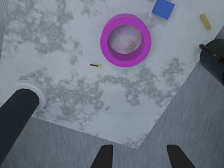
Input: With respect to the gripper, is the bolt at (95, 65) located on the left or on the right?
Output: Left.
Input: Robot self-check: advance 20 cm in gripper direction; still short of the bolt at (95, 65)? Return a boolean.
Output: True
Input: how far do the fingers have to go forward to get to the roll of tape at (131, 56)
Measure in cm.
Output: 30.3 cm.
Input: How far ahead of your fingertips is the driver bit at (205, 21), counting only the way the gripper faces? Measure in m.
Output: 0.321 m.
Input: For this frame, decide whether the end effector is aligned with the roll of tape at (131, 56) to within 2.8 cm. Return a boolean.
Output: False
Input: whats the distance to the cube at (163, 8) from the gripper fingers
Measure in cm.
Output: 31.1 cm.
